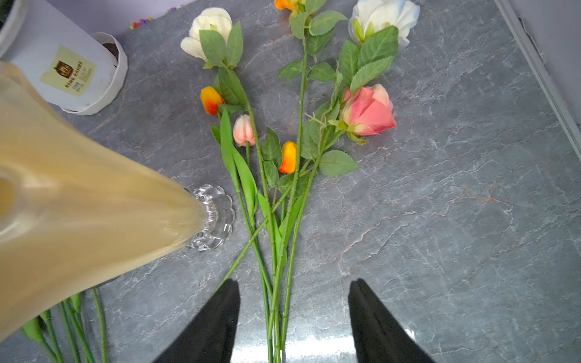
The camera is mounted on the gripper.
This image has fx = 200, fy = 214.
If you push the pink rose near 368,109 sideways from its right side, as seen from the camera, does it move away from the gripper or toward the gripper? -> toward the gripper
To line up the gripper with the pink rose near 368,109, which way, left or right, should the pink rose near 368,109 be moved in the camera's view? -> left
